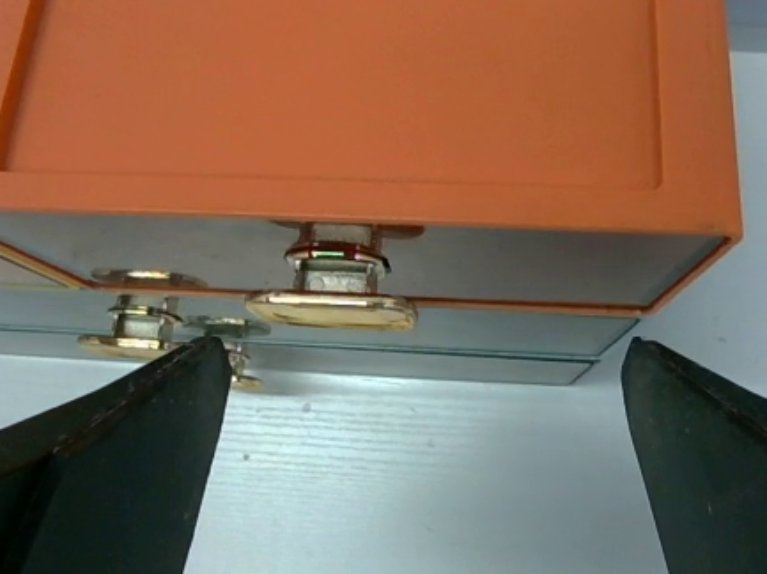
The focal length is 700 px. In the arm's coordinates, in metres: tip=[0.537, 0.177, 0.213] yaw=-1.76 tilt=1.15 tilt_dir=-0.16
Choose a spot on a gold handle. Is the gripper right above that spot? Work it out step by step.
Gold handle: at (332, 309)
Going straight down, the gripper lands at: (451, 421)
Offset right in the image ≈ -0.020 m
Offset up in the image ≈ 0.011 m
Image right, in the arm's axes = (cos(yaw), sin(yaw)) = (cos(-1.76), sin(-1.76)) = (-0.188, -0.982)
Image up, in the arm's axes = (-sin(yaw), cos(yaw)) = (0.982, -0.188)
Move = offset right · image right + offset up · image up = -0.020 · (-0.188, -0.982) + 0.011 · (0.982, -0.188) = (0.015, 0.018) m
Target = tip + move = (0.537, 0.177) + (0.015, 0.018) = (0.552, 0.195) m
Length of the move = √(0.015² + 0.018²) = 0.023 m
Lined up (within 0.02 m)? 0.023 ≥ 0.02, so no
